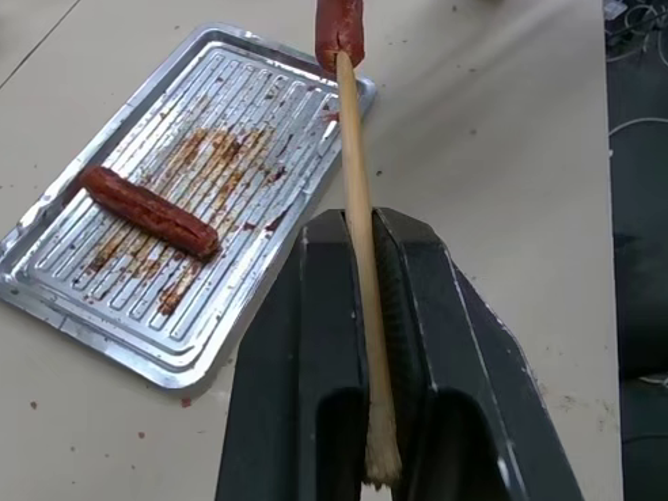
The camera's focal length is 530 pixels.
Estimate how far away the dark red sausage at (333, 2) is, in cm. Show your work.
Real span: about 1.5 cm
Opposite edges: (316, 3), (363, 2)
Apparent span = sqrt((363 - 316)^2 + (3 - 2)^2) = 47 px
Depth = focal length * real span / apparent span = 530 * 1.5 / 47 = 16.9 cm
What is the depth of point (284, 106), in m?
0.338
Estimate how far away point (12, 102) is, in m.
0.367
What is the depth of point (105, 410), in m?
0.236
